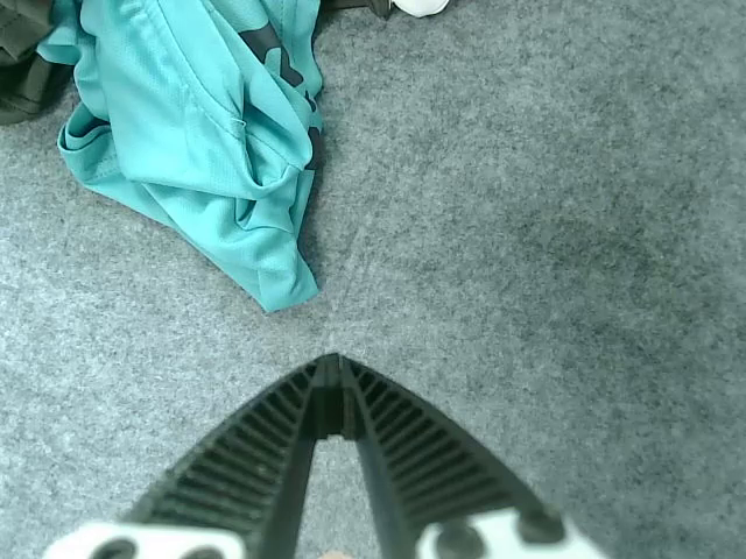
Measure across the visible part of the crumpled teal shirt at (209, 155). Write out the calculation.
Actual span ≈ 12.0 cm
Edge pixels: (63, 155), (312, 155)
Span in pixels = 312 - 63 = 249 px
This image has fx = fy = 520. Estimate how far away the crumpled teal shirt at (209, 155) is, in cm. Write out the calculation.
Depth = focal length × actual span / span in pixels = 520 × 12.0 / 249 = 25.1 cm
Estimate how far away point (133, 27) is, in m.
0.229
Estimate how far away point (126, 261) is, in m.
0.275
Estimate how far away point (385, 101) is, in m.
0.269
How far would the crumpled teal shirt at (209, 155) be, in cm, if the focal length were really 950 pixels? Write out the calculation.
Depth = focal length × actual span / span in pixels = 950 × 12.0 / 249 = 45.8 cm
